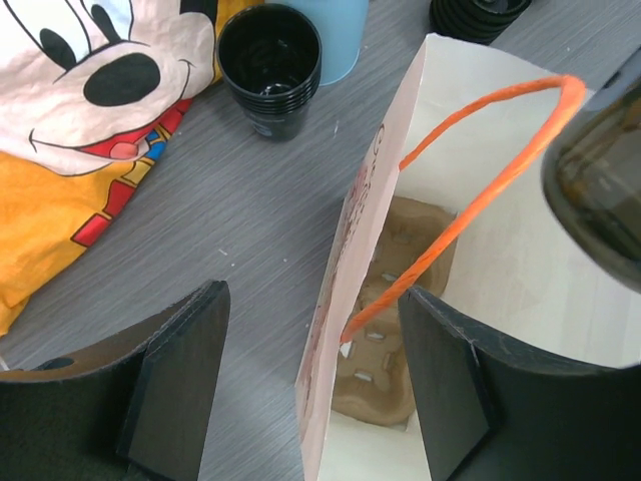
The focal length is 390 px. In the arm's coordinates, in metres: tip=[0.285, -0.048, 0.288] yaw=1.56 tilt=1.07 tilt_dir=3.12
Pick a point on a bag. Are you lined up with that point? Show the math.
Bag: pixel (519, 276)
Where the gripper would land, going straight down: (311, 308)
Error right in the picture ≈ 0.138 m
Error up in the picture ≈ 0.016 m
Picture right, in the arm's axes = (cos(yaw), sin(yaw)) = (cos(1.56), sin(1.56)) = (0.011, 1.000)
Picture up, in the arm's axes = (-sin(yaw), cos(yaw)) = (-1.000, 0.011)
Move = error right × picture right + error up × picture up = 0.138 × (0.011, 1.000) + 0.016 × (-1.000, 0.011) = (-0.014, 0.138) m
Target = tip + move = (0.285, -0.048) + (-0.014, 0.138) = (0.271, 0.090) m
Distance to move = √((-0.014)² + 0.138²) = 0.139 m
Lined up (within 0.02 m)? 0.139 ≥ 0.02, so no
